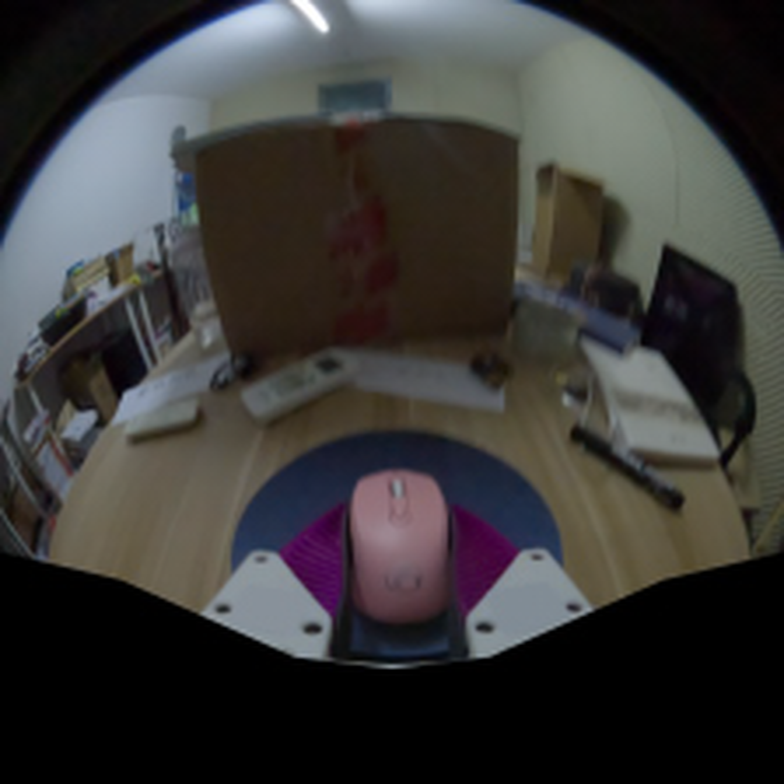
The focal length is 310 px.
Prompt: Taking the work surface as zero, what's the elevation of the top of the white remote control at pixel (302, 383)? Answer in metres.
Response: ~0.018 metres

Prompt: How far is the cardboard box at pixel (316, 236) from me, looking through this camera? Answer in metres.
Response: ~0.315 metres

